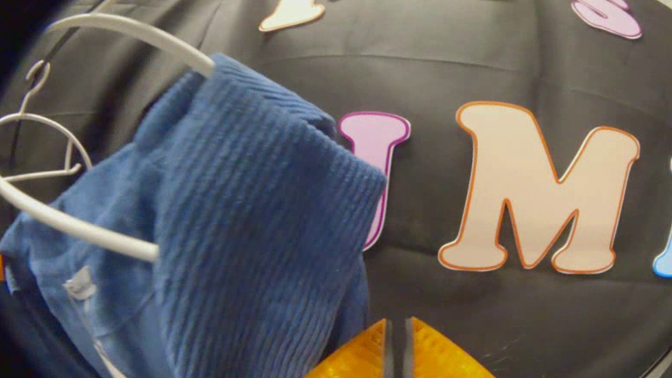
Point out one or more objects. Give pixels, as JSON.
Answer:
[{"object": "white hanger", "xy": [146, 33]}]

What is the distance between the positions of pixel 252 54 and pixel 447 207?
0.603 m

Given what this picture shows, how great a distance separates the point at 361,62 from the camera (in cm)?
47.9

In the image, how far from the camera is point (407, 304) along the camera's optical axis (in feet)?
1.455

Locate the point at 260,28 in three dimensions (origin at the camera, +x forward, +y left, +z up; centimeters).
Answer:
(59.6, 22.8, 47.8)

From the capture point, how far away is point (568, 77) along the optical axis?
12.78 inches

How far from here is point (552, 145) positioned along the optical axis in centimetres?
33.7

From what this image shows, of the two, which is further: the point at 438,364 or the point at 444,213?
the point at 444,213

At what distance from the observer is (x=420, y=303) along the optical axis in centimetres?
43.4

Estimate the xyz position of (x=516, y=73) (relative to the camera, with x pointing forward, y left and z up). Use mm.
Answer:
(366, -297, 242)

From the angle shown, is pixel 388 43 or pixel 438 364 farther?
pixel 388 43

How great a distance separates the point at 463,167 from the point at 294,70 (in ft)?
1.346

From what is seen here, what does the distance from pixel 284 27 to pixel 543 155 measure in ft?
2.114

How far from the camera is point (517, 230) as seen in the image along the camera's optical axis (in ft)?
1.191

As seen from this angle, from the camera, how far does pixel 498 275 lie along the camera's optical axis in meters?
0.383

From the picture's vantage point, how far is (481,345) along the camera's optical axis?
38.2 cm

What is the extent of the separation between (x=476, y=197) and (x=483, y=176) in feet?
0.128

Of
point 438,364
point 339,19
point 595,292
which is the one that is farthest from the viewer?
point 339,19
